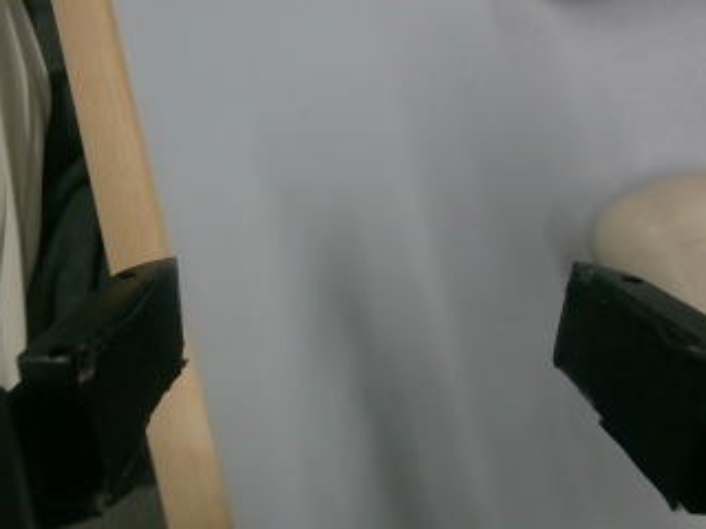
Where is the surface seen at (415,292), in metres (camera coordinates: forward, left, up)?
(0.180, -0.023, -0.010)

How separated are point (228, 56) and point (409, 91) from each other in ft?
0.238

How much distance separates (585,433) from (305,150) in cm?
14.6

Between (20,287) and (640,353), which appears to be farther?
(20,287)

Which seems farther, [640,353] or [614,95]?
[614,95]

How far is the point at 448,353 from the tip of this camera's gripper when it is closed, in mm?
78

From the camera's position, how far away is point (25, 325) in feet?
0.696

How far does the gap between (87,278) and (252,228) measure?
0.326 feet

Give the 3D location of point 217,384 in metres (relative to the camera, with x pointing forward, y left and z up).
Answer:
(0.177, 0.051, -0.045)

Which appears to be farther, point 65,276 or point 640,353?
point 65,276

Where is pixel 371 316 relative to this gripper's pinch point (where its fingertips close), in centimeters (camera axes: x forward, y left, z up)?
(6.7, -0.5, -1.3)

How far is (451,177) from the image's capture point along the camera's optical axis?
183 mm

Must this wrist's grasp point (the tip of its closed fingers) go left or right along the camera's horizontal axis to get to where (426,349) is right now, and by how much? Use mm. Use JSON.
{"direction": "right", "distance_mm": 26}

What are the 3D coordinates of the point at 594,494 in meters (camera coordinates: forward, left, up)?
(0.175, -0.085, -0.082)

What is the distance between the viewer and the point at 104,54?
0.187 m

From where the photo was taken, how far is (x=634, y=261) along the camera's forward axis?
6.19 inches

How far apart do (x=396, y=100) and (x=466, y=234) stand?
58 millimetres

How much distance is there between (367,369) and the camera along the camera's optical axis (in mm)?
178

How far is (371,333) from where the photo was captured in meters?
0.179

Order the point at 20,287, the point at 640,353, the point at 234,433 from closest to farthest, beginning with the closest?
the point at 640,353 < the point at 234,433 < the point at 20,287

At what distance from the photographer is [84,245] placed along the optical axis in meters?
0.221

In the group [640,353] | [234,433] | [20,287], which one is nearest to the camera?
[640,353]

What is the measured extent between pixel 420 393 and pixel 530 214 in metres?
0.078

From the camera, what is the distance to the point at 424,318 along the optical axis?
0.588 feet

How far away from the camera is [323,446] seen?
17.6 cm

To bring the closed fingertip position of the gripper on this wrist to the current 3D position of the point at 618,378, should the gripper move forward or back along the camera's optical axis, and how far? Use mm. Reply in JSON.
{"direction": "back", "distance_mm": 34}

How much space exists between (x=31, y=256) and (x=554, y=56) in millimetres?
243
